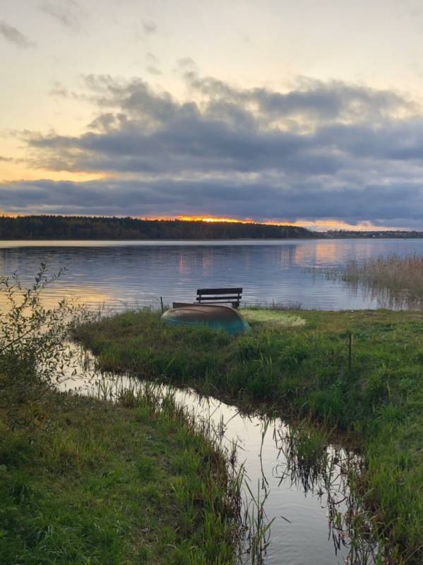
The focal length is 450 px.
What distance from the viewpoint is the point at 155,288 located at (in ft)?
129

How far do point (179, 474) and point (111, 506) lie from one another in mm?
1566

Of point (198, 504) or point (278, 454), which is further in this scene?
point (278, 454)

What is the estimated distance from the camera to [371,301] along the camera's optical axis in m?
32.2

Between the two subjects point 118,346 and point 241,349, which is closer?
point 241,349

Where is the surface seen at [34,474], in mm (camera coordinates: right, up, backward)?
(-2394, -2600, -6062)

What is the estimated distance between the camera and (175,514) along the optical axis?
6.20 m

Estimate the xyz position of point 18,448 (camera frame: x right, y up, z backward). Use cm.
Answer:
(-277, -238, -643)

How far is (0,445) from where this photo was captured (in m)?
6.21

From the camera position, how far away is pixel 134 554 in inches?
201

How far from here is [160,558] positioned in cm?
523

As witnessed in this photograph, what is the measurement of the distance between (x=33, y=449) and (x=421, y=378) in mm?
7847

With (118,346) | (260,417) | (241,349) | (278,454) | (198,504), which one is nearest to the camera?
(198,504)

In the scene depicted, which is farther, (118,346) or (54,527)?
(118,346)

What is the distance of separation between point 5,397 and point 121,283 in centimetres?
3714

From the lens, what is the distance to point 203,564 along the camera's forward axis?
509cm

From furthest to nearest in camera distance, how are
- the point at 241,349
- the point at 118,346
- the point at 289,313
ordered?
1. the point at 289,313
2. the point at 118,346
3. the point at 241,349

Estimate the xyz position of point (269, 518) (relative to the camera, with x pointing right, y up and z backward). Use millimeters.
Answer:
(863, -3509, -6660)

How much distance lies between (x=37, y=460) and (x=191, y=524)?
2.33 meters

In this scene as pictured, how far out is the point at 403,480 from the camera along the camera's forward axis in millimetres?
6730

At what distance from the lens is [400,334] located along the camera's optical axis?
44.4 ft

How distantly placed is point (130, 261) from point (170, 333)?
62735mm

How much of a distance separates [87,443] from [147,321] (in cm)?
1006
